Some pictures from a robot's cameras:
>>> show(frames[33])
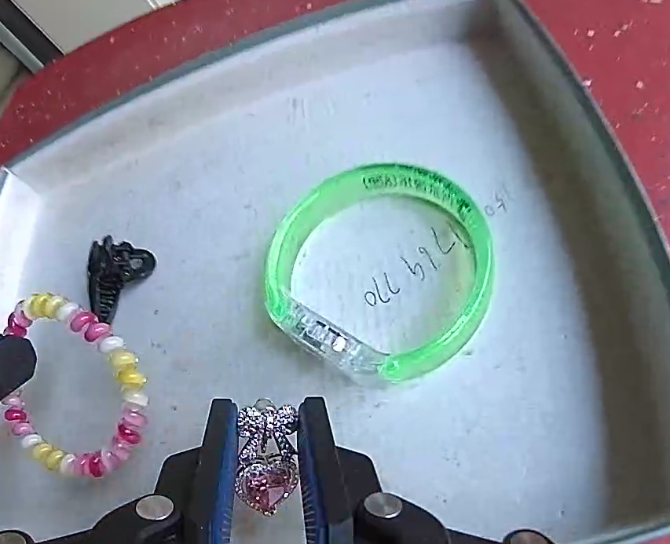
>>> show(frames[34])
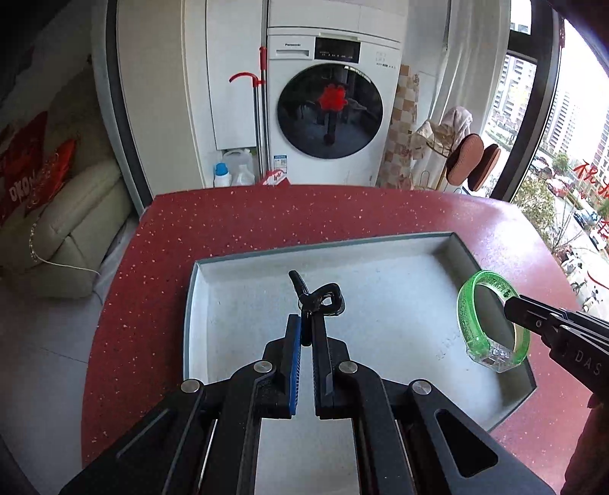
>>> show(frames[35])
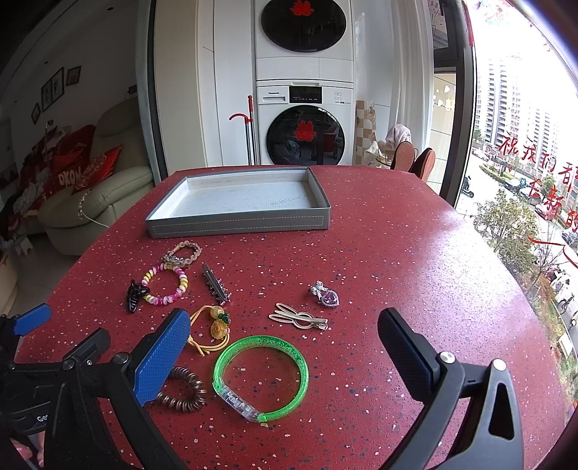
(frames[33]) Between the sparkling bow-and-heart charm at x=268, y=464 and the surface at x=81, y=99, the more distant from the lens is the surface at x=81, y=99.
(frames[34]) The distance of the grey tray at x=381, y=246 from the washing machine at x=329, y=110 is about 95.5 cm.
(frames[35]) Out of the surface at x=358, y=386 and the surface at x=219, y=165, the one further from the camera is the surface at x=219, y=165.
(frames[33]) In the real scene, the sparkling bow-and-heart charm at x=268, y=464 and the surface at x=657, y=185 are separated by 16.3 cm, point to point.
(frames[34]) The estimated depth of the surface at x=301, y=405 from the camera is 15.6 cm.
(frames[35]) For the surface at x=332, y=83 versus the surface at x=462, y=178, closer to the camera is the surface at x=462, y=178.
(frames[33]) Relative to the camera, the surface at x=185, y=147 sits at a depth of 23.0 cm.
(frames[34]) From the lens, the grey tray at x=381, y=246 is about 23.8 cm away.
